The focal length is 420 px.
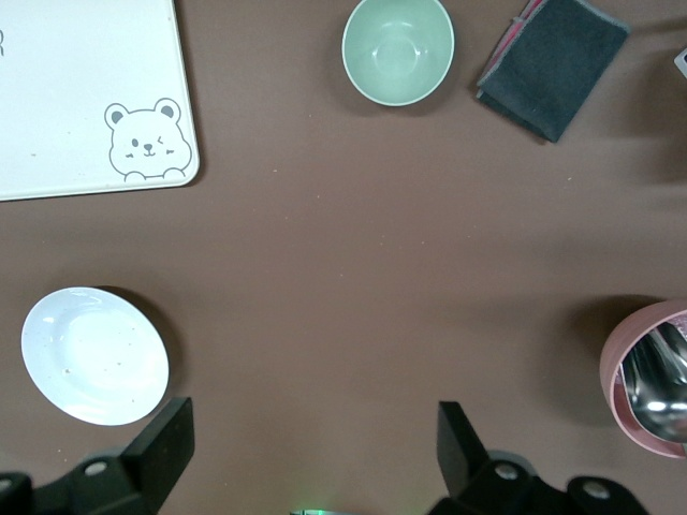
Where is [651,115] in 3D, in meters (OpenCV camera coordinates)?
(0.363, -0.171, 0.490)

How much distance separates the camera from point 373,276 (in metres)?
0.570

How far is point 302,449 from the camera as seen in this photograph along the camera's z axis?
654 mm

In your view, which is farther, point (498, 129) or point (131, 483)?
point (498, 129)

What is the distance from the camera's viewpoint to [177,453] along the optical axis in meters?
0.135

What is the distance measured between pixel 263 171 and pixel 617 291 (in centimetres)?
49.5

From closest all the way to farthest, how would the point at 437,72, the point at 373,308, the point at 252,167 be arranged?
the point at 437,72 → the point at 252,167 → the point at 373,308

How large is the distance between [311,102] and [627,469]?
69.3cm

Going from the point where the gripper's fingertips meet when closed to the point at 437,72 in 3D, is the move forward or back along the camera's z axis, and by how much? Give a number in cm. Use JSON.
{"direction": "forward", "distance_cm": 30.1}

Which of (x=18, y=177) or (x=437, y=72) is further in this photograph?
(x=18, y=177)

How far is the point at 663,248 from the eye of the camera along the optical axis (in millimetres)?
527

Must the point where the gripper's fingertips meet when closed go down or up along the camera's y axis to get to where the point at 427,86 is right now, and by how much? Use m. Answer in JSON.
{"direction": "up", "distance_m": 0.256}

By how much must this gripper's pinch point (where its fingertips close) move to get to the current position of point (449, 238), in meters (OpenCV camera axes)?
(0.147, -0.087, 0.384)

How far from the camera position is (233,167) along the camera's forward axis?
548mm

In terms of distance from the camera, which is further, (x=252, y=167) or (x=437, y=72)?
(x=252, y=167)

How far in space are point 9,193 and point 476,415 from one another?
2.437 ft

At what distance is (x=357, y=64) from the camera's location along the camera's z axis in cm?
48.0

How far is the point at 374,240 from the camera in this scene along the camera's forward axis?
0.558 metres

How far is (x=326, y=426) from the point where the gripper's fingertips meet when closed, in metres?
0.515

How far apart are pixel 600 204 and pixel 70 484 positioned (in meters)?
0.585

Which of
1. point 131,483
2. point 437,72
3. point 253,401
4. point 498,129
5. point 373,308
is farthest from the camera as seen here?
point 253,401

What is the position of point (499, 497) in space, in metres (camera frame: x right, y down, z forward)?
(0.036, 0.055, 0.096)

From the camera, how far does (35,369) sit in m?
0.624

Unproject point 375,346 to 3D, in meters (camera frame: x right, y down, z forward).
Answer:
(0.041, 0.125, 0.597)

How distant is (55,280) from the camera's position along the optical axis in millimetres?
616

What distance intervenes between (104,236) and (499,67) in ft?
1.856

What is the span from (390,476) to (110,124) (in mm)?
655
